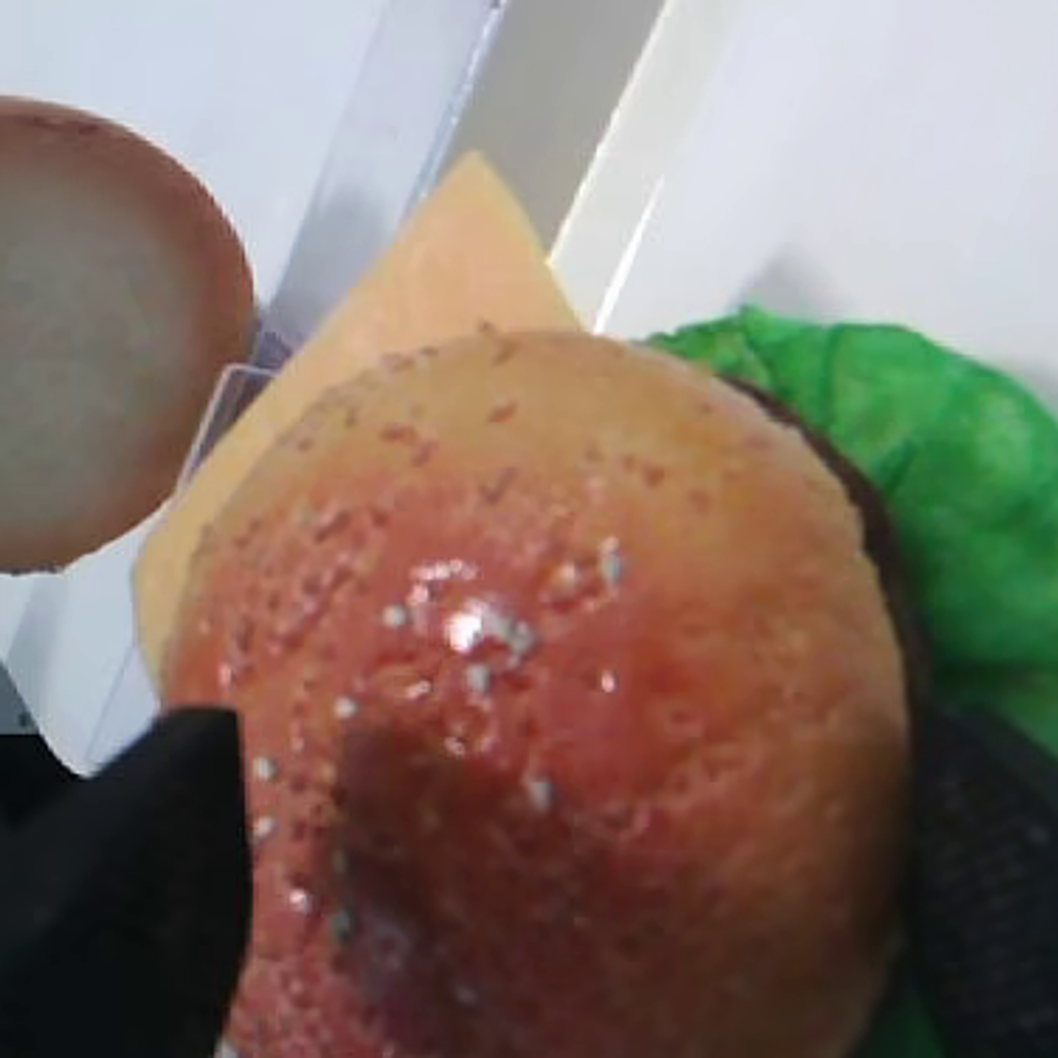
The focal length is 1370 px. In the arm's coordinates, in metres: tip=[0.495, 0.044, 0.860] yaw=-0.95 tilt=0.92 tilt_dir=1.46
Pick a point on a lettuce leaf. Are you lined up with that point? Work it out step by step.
Lettuce leaf: at (1028, 544)
Going straight down, the gripper lands at: (577, 794)
Offset right in the picture ≈ 0.021 m
Offset up in the picture ≈ 0.027 m
Picture right, in the arm's axes = (cos(yaw), sin(yaw)) = (cos(-0.95), sin(-0.95)) = (0.582, -0.813)
Picture up, in the arm's axes = (-sin(yaw), cos(yaw)) = (0.813, 0.582)
Move = offset right × picture right + offset up × picture up = 0.021 × (0.582, -0.813) + 0.027 × (0.813, 0.582) = (0.034, -0.001) m
New position = tip + move = (0.495, 0.044) + (0.034, -0.001) = (0.529, 0.043) m
Distance to move = √(0.034² + (-0.001)²) = 0.034 m
Lined up (within 0.02 m)? 0.034 ≥ 0.02, so no
